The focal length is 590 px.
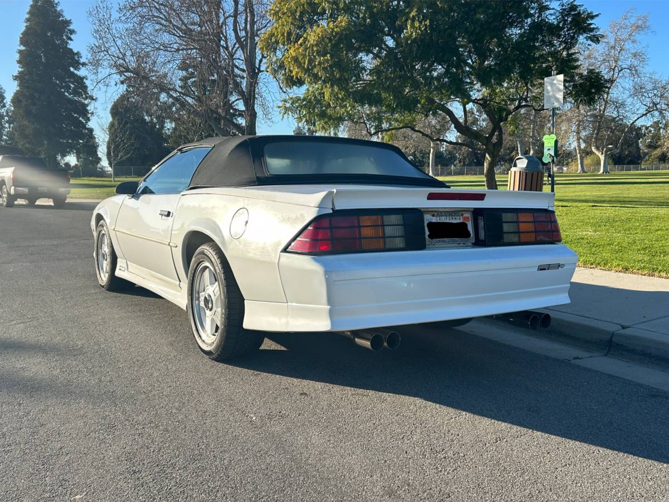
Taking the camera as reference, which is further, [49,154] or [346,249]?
[49,154]

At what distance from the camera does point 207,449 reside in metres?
2.88

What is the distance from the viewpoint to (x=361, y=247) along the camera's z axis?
3.34m

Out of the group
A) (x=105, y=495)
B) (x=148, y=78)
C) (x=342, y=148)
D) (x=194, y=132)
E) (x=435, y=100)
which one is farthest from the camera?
(x=194, y=132)

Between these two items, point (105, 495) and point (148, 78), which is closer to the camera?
point (105, 495)

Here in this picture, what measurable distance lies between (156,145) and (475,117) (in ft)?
149

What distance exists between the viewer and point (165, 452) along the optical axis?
2.85 meters

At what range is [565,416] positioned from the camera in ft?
10.9

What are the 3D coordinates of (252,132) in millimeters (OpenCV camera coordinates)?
(-3076, -4431, 21953)

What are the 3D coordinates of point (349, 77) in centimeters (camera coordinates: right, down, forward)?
(41, -462, 1562)

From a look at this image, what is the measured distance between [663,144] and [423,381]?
6814 centimetres

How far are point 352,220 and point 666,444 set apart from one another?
201 cm

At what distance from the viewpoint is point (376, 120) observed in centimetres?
1848

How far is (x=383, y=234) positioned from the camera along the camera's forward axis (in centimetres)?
341

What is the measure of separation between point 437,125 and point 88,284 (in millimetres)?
27863

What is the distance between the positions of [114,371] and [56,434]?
956mm

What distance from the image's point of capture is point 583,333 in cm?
479

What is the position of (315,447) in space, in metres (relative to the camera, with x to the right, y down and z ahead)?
(-0.09, 0.98, 2.93)

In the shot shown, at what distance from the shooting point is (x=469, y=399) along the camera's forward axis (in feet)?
11.7

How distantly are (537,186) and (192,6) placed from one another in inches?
605

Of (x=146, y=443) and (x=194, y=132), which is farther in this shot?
(x=194, y=132)

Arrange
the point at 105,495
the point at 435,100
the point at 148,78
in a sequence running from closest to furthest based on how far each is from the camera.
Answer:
1. the point at 105,495
2. the point at 435,100
3. the point at 148,78

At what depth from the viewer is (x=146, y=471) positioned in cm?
268
